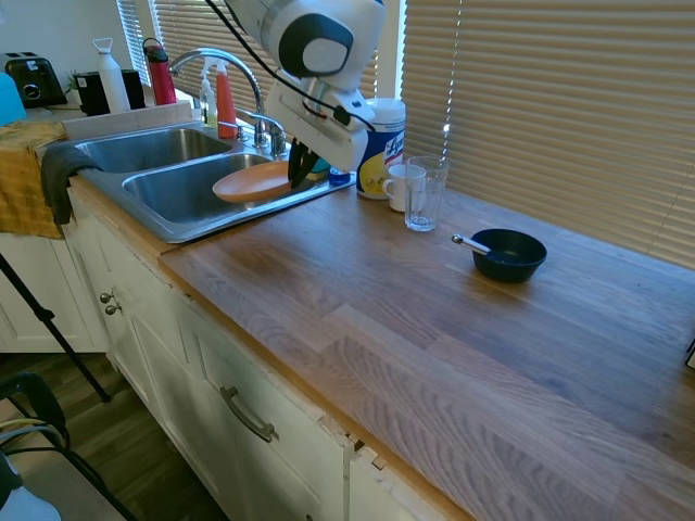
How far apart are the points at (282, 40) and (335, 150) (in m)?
0.201
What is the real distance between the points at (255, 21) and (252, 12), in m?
0.013
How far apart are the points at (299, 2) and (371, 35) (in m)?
0.116
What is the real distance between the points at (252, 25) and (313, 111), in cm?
15.1
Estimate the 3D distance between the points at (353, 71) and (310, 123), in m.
0.117
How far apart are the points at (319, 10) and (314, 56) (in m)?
0.053
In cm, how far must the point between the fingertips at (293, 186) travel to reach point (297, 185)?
1.4
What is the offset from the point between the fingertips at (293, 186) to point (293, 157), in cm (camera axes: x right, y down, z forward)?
0.5, -4.3, -4.1
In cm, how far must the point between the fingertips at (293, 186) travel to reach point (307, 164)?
6.9
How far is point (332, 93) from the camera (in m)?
0.643
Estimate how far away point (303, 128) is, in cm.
71.9
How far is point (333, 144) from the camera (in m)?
0.698
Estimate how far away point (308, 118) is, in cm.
70.8
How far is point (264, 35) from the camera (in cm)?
55.7
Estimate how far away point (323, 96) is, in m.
0.646
